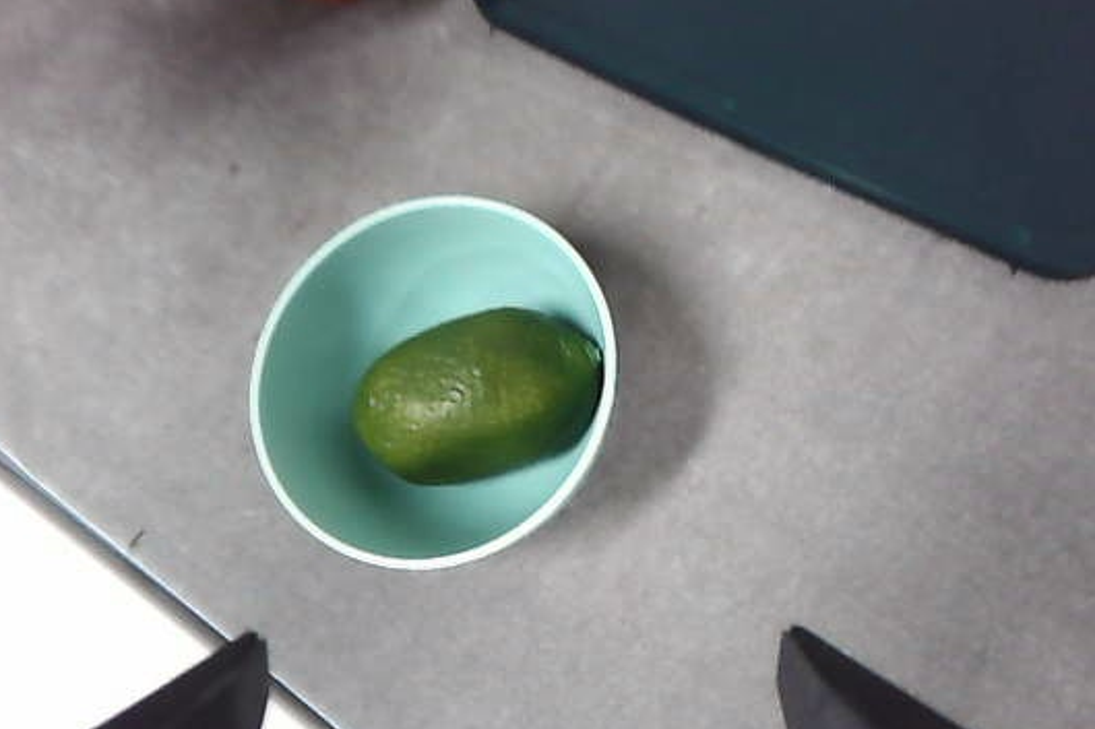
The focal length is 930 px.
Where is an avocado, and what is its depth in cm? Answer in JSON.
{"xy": [474, 395], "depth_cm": 28.5}
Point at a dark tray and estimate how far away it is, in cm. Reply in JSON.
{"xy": [877, 69], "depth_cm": 32.4}
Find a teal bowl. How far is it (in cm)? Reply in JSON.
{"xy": [292, 463], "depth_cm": 29.8}
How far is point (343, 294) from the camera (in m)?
0.318
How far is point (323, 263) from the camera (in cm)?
30.5
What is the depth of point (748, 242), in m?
0.326
